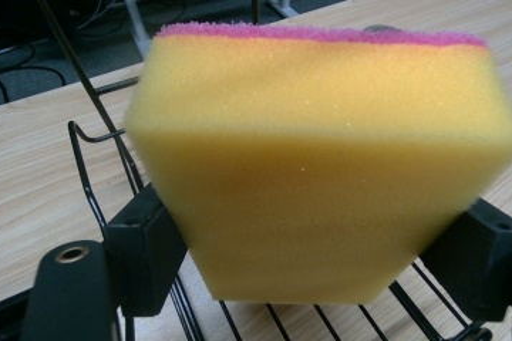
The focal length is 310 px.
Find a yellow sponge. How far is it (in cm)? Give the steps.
Location: (323, 163)
Edge pixels: (141, 158), (497, 175)
Size in pixels = √((497 - 141)² + (175 - 158)²) = 356 px
True size ≈ 5.8 cm
Depth = focal length × true size / size in pixels = 310 × 5.8 / 356 = 5.1 cm
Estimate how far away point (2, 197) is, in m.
0.206
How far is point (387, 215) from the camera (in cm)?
6.2
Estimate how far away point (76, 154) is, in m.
0.155
